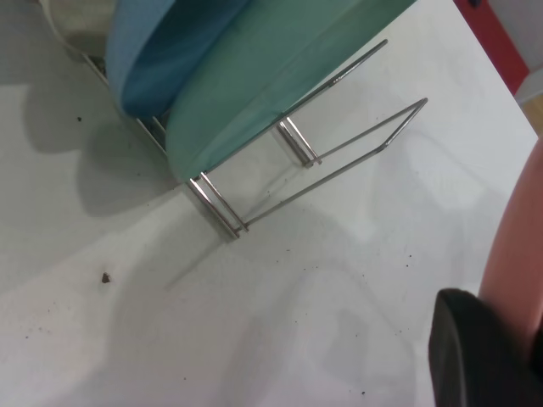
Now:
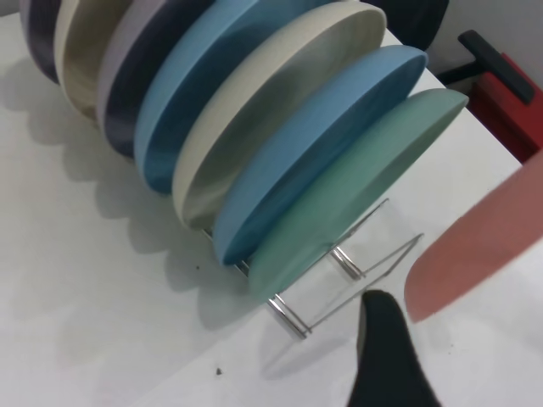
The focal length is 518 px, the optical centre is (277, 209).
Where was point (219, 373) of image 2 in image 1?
[105, 280]
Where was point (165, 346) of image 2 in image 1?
[15, 235]
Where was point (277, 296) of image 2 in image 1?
[203, 176]
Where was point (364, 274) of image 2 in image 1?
[319, 159]
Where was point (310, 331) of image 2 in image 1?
[245, 229]
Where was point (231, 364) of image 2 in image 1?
[124, 268]
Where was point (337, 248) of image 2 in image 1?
[286, 120]
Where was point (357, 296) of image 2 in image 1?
[309, 191]
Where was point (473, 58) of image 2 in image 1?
out of view
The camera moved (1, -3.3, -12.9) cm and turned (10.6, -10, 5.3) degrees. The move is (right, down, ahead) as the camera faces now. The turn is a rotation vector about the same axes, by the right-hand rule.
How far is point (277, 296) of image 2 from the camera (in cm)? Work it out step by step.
In image 1: (203, 176)
Lens distortion: small
Without the rotation = (203, 176) rotated by (-10.6, 10, -5.3) degrees = (296, 275)
Shift in y = 275 − 296 = -21 px
Pixels from centre = 275 − 209 = 66 px
Depth = (focal length × move down − pixels from centre × move ahead) / shift = (518 × (-3.3) − 66 × (-12.9)) / (-21) = (-1709.4 − (-851.4)) / (-21) = -858 / (-21) = 40.9 cm
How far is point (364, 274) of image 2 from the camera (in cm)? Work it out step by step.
In image 1: (319, 159)
Lens distortion: small
Without the rotation = (319, 159) rotated by (-10.6, 10, -5.3) degrees = (412, 247)
Shift in x = 412 − 364 = 48 px
Pixels from centre = 412 − 277 = 135 px
Depth = (focal length × move right − pixels from centre × move ahead) / shift = (518 × 1 − 135 × (-12.9)) / 48 = (518 − (-1741.5)) / 48 = 2259.5 / 48 = 47.1 cm
